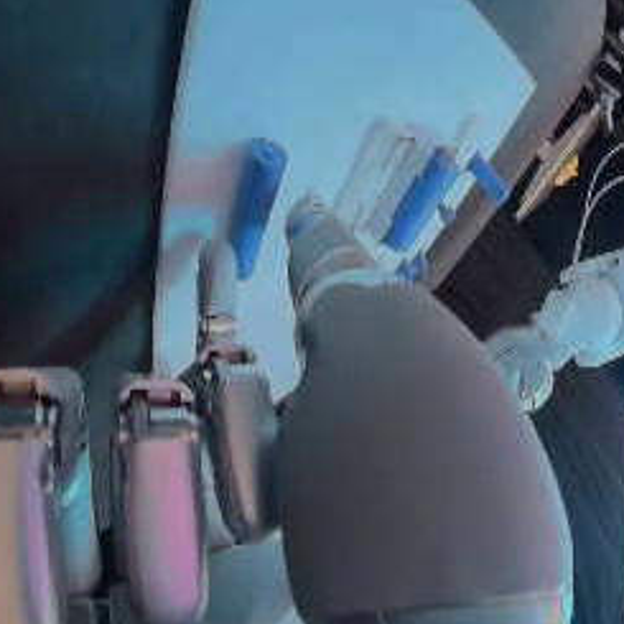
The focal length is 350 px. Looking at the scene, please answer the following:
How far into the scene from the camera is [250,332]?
225mm

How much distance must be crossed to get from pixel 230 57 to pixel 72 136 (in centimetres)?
4.9

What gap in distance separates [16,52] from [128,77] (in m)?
0.030

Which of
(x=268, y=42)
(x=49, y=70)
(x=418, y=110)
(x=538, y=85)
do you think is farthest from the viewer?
(x=538, y=85)

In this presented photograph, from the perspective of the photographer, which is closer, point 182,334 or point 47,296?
point 47,296

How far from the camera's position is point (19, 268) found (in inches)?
3.28

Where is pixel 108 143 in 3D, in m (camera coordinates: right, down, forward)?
(-0.058, -0.040, 0.084)

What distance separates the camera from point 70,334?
0.381 feet

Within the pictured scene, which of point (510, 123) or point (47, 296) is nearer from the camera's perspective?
point (47, 296)

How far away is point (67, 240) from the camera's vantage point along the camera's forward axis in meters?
0.092

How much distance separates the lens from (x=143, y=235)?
11.6cm

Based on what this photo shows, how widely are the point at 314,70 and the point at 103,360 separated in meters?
0.136

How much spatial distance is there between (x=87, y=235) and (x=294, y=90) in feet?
0.273

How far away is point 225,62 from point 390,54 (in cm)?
8.4

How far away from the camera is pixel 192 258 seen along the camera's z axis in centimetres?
13.8

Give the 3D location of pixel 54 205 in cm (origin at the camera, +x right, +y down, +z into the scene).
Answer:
(-7.5, -2.6, 8.2)

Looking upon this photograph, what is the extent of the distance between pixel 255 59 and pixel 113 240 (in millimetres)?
69

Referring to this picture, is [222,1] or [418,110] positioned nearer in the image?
[222,1]

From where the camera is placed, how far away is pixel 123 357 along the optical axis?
0.495 ft

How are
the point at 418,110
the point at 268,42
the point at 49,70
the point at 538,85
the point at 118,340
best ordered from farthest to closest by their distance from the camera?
the point at 538,85 > the point at 418,110 > the point at 118,340 > the point at 268,42 > the point at 49,70

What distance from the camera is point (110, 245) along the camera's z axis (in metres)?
0.107

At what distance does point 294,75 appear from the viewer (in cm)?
11.3

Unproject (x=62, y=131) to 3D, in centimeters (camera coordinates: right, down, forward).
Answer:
(-6.5, -3.9, 7.1)
